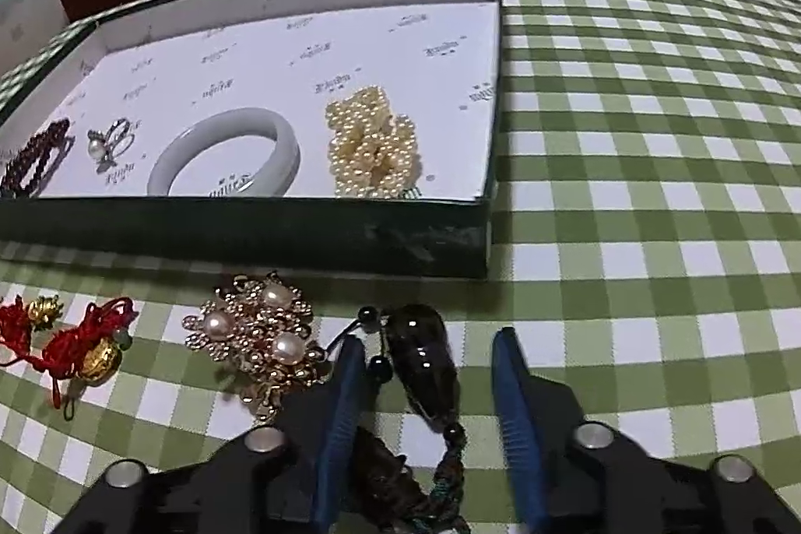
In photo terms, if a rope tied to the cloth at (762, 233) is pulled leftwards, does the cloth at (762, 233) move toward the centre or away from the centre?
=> toward the centre
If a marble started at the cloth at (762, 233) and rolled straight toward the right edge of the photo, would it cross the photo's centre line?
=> no
